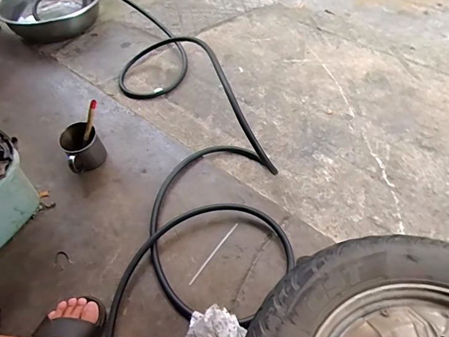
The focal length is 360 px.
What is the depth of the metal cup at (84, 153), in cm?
84.2
